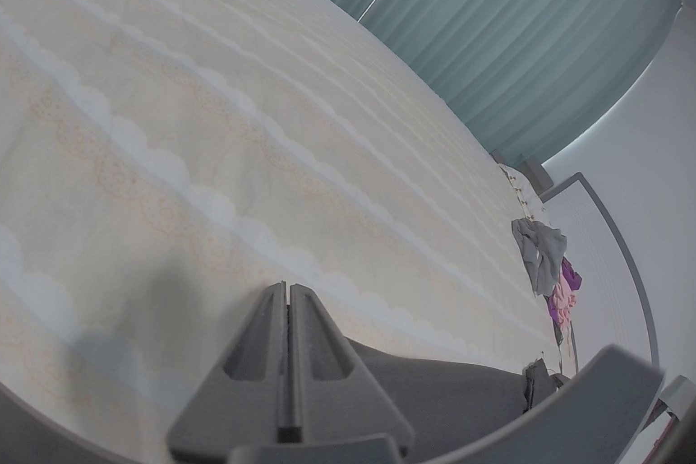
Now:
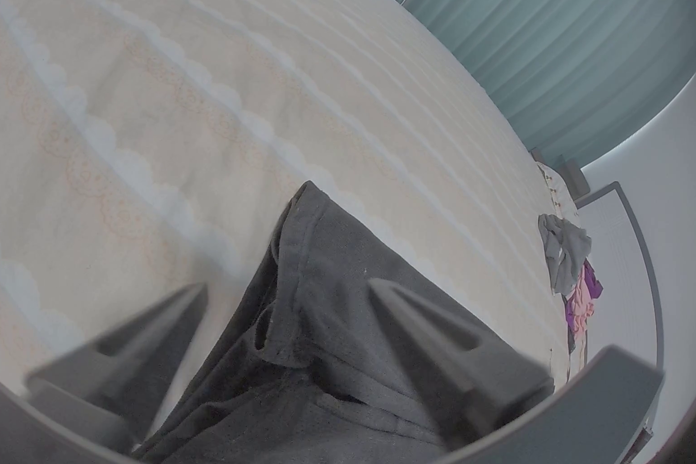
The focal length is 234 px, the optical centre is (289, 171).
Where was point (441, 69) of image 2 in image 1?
[405, 87]
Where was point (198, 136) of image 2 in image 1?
[130, 238]
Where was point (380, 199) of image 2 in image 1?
[371, 268]
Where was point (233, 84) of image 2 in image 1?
[176, 146]
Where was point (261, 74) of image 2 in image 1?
[213, 126]
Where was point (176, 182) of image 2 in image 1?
[110, 316]
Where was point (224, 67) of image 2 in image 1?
[163, 123]
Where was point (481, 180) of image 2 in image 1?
[460, 204]
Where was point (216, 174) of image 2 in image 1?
[163, 294]
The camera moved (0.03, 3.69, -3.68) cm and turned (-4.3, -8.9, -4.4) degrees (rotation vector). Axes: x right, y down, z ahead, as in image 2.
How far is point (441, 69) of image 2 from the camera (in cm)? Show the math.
In image 1: (405, 87)
Lens distortion: too large to triangulate
Depth ≈ 51.9 cm
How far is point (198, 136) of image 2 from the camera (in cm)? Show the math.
In image 1: (130, 238)
Lens distortion: too large to triangulate
Depth ≈ 13.0 cm
